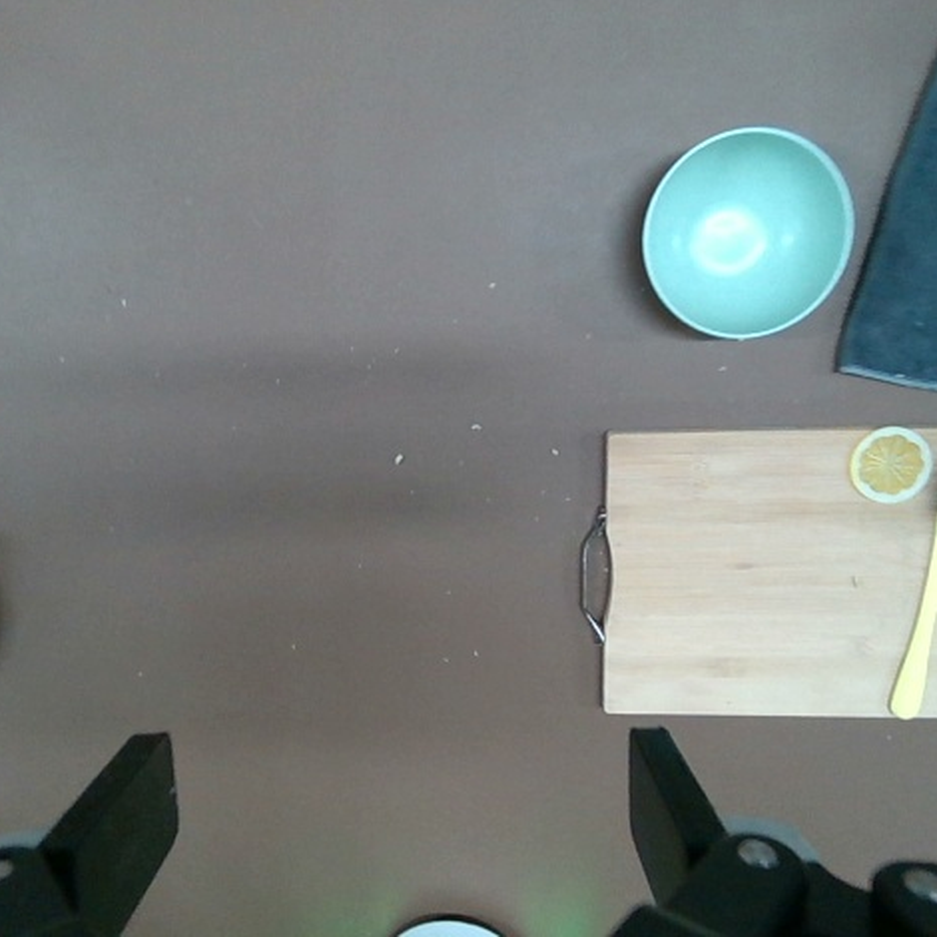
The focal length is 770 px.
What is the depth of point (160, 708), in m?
0.687
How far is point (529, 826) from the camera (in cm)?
68.3
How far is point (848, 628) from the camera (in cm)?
60.1
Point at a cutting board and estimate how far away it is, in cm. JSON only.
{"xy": [766, 587], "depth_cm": 59.9}
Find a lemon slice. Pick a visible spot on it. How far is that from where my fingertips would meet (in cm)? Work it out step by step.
Where the fingertips would meet: at (404, 742), depth ~ 16.4 cm
Lemon slice: at (892, 463), depth ~ 56.6 cm
Forward = object depth - fingertip depth = 56.6 - 16.4 = 40.2 cm
Right of the fingertips ~ 33.3 cm
Down from the fingertips ~ -5.8 cm
Total distance = sqrt(forward**2 + right**2 + down**2) = sqrt(40.2**2 + 33.3**2 + (-5.8)**2) = 52.5 cm
